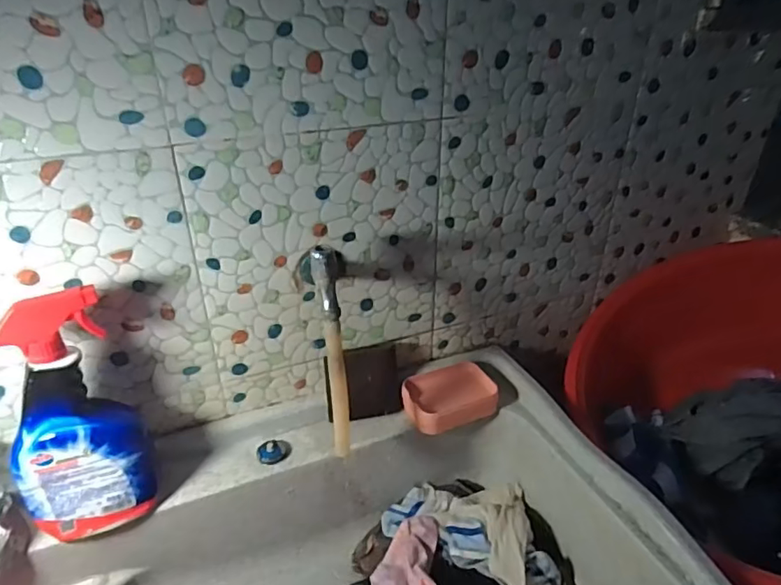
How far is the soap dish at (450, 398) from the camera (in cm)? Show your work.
Endpoints: (405, 412), (496, 384)
Physical span ≈ 13.6 cm
Span in the image = √((496 − 405)² + (412 − 384)²) = 95 px
Focal length ≈ 530 px
Depth = focal length × physical span ÷ span in the image = 530 × 13.6 ÷ 95 = 75.9 cm
